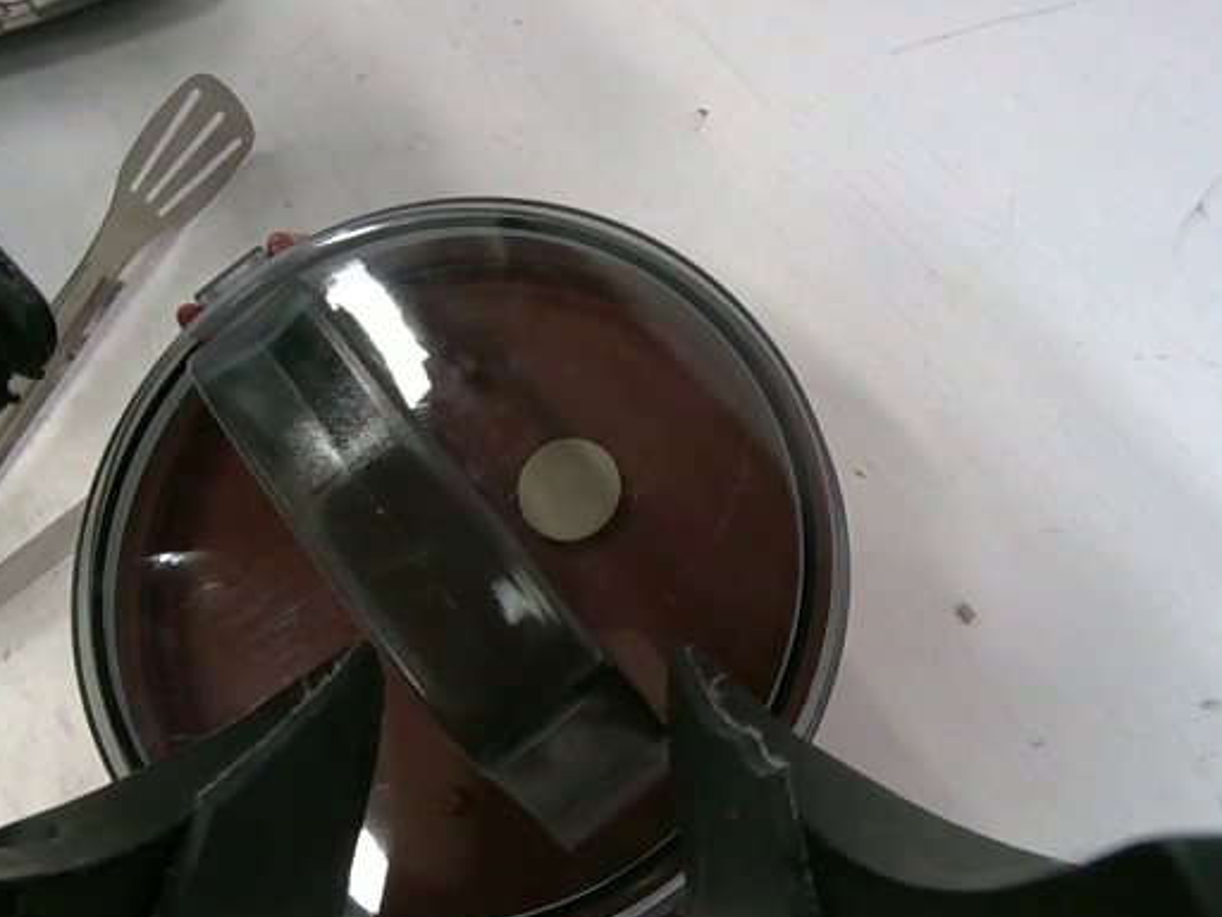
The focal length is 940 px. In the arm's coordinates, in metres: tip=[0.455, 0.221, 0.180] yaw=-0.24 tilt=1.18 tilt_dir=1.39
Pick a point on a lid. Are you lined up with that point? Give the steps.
Lid: pixel (504, 419)
Spot straight below the gripper: (522, 669)
Offset right in the picture: about -0.008 m
Offset up in the picture: about 0.056 m
Picture right, in the arm's axes = (cos(yaw), sin(yaw)) = (cos(-0.24), sin(-0.24)) = (0.971, -0.238)
Picture up, in the arm's axes = (-sin(yaw), cos(yaw)) = (0.238, 0.971)
Move = offset right * picture right + offset up * picture up = -0.008 * (0.971, -0.238) + 0.056 * (0.238, 0.971) = (0.006, 0.056) m
New position = tip + move = (0.455, 0.221) + (0.006, 0.056) = (0.461, 0.277) m
Length of the move = sqrt(0.006^2 + 0.056^2) = 0.056 m
Lined up (within 0.02 m)? 0.056 >= 0.02, so no
